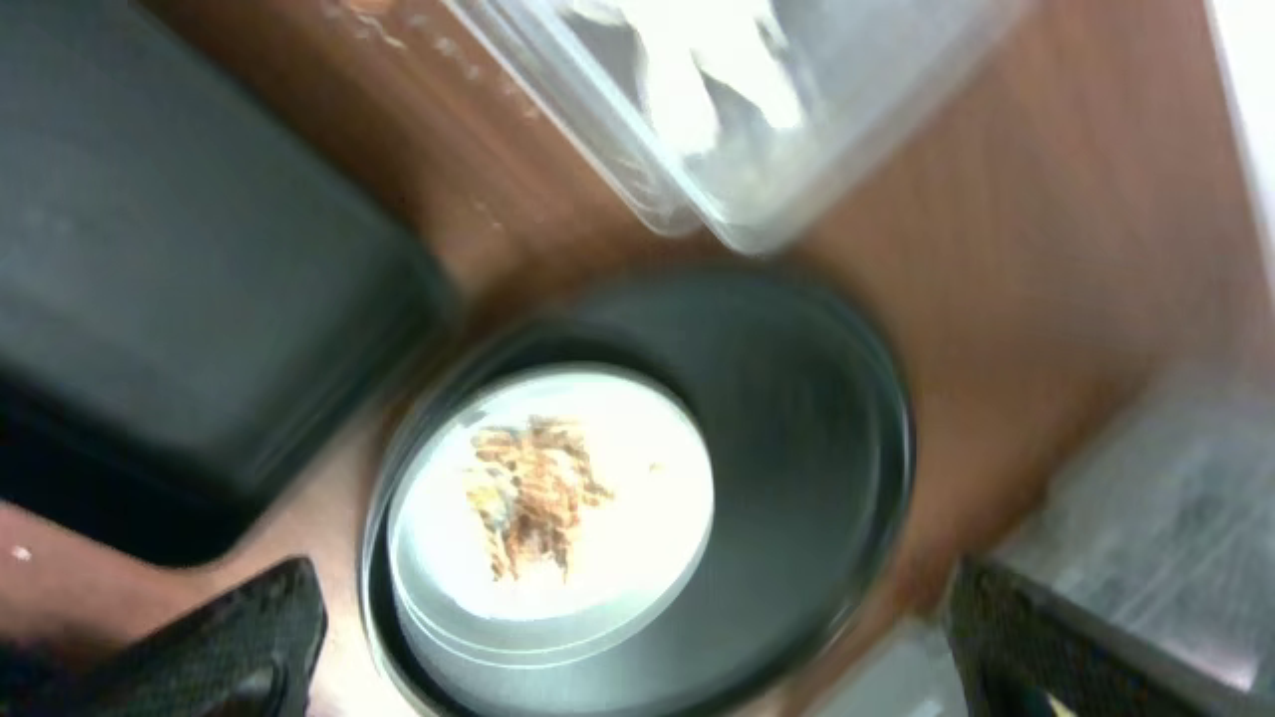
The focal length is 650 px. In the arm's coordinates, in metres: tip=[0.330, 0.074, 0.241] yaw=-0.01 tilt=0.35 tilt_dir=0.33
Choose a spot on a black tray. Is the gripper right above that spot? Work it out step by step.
Black tray: at (224, 297)
Going straight down, the gripper lands at: (471, 266)
Gap right in the image ≈ -0.109 m
Gap up in the image ≈ -0.008 m
Image right, in the arm's axes = (cos(yaw), sin(yaw)) = (cos(-0.01), sin(-0.01)) = (1.000, -0.010)
Image up, in the arm's axes = (-sin(yaw), cos(yaw)) = (0.010, 1.000)
Move = gap right × image right + gap up × image up = -0.109 × (1.000, -0.010) + (-0.008) × (0.010, 1.000) = (-0.109, -0.007) m
New position = tip + move = (0.330, 0.074) + (-0.109, -0.007) = (0.221, 0.067) m
Distance to move = √((-0.109)² + (-0.007)²) = 0.109 m
Lined up (within 0.02 m)? 0.109 ≥ 0.02, so no
